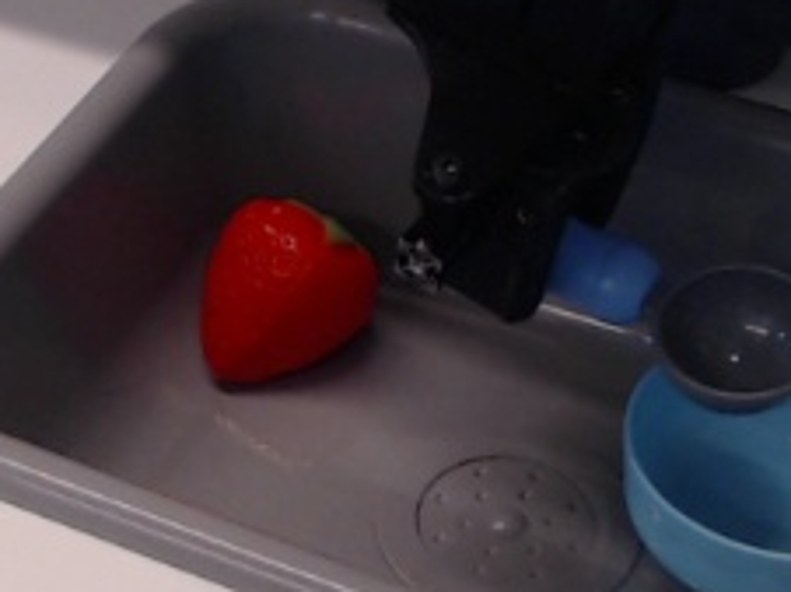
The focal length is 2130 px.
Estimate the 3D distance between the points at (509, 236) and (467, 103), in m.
0.03
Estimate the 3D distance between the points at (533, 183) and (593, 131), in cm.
4.6
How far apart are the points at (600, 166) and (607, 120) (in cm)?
1.4
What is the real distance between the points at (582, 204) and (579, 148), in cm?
1.6
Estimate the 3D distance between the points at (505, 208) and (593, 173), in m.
0.05
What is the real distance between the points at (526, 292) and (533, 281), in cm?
0.3
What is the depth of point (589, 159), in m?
0.47
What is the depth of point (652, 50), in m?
0.45
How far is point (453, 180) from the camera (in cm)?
40.5
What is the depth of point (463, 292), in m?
0.47
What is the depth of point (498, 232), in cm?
43.5
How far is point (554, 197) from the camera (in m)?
0.43
